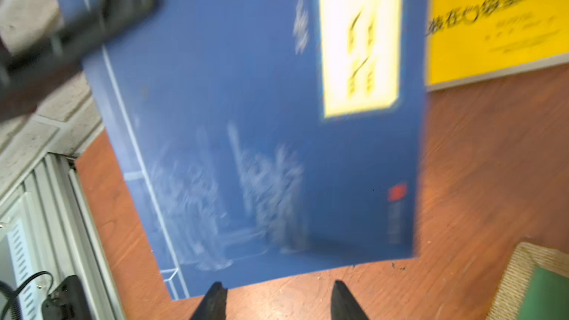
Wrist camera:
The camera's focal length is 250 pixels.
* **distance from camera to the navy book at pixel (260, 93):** 4.0 inches.
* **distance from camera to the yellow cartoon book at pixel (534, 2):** 8.7 inches.
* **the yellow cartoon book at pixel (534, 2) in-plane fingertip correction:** 8.6 inches right and 4.0 inches up.
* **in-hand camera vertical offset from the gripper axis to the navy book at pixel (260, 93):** 2.5 inches up.
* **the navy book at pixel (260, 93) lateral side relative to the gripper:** Left.
